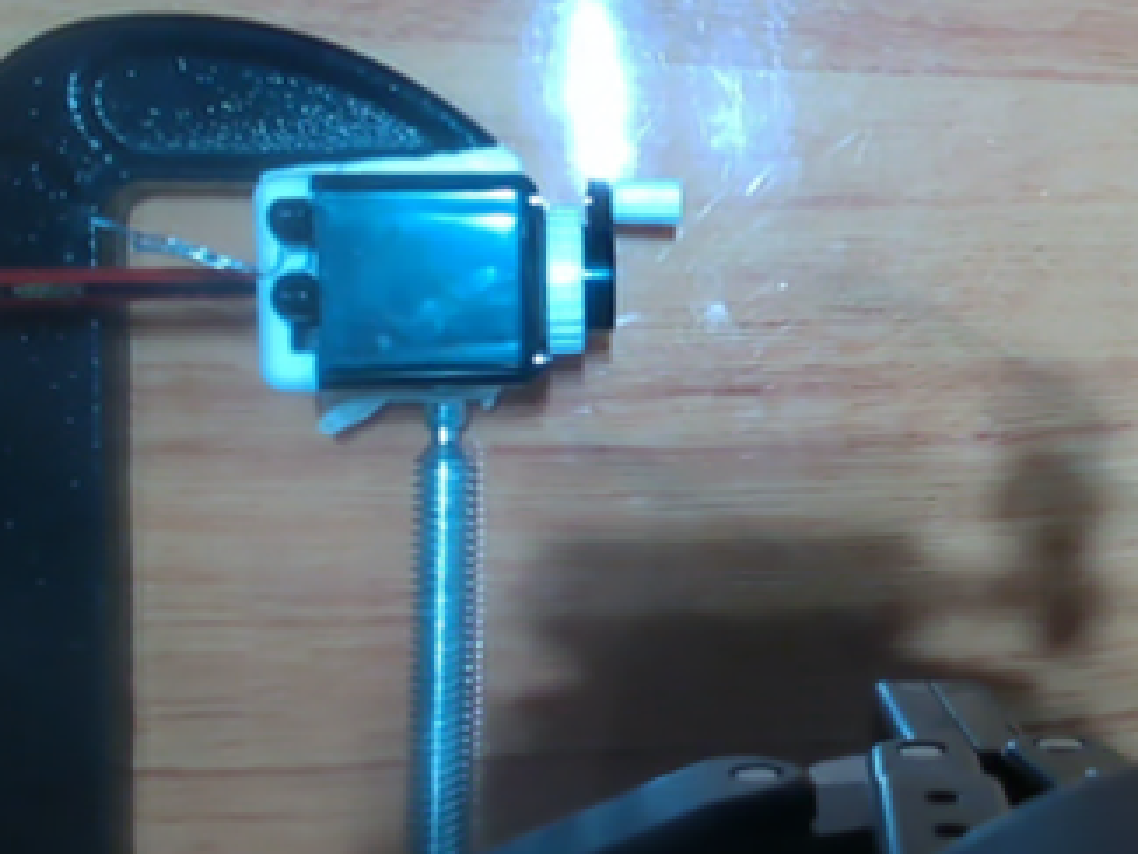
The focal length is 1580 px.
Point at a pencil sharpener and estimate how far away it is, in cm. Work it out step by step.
Location: (435, 278)
Opposite edges: (260, 280), (614, 263)
Apparent span = sqrt((614 - 260)**2 + (280 - 263)**2) = 354 px
True span ~ 7.7 cm
Depth = focal length * true span / apparent span = 1580 * 7.7 / 354 = 34.4 cm
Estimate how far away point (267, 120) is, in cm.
39.2
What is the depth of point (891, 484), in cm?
41.2
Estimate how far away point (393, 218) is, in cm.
32.6
